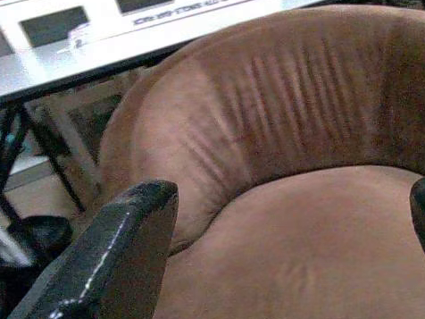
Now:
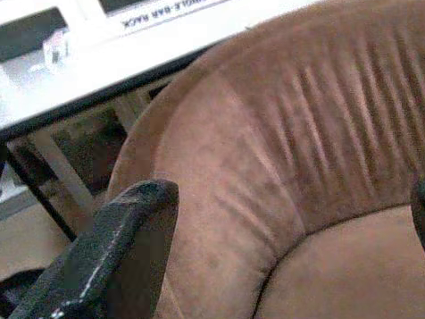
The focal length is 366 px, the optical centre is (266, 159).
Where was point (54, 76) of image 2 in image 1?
[75, 57]
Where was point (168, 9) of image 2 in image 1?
[169, 13]
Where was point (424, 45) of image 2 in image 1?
[342, 47]
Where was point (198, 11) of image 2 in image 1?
[194, 15]
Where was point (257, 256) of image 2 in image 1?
[210, 189]
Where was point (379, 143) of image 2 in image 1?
[308, 117]
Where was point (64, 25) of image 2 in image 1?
[87, 20]
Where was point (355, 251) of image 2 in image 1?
[283, 193]
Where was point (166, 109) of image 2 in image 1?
[153, 79]
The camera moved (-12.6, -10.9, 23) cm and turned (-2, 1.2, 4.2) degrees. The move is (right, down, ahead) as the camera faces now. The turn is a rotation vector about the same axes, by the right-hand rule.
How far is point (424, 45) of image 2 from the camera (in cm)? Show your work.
In image 1: (342, 47)
Lens distortion: small
Without the rotation = (342, 47) rotated by (2, -1.2, -4.2) degrees = (326, 28)
Shift in x = 326 − 424 = -98 px
Pixels from centre = 326 − 266 = 60 px
Depth = (focal length × move right − pixels from centre × move ahead) ÷ shift = (366 × (-12.6) − 60 × 23) ÷ (-98) = (-4611.6 − 1380) ÷ (-98) = -5991.6 ÷ (-98) = 61.1 cm
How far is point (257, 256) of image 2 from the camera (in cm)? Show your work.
In image 1: (210, 189)
Lens distortion: small
Without the rotation = (210, 189) rotated by (2, -1.2, -4.2) degrees = (204, 181)
Shift in y = 181 − 256 = -75 px
Pixels from centre = 181 − 159 = 22 px
Depth = (focal length × move down − pixels from centre × move ahead) ÷ shift = (366 × (-10.9) − 22 × 23) ÷ (-75) = (-3989.4 − 506) ÷ (-75) = -4495.4 ÷ (-75) = 59.9 cm
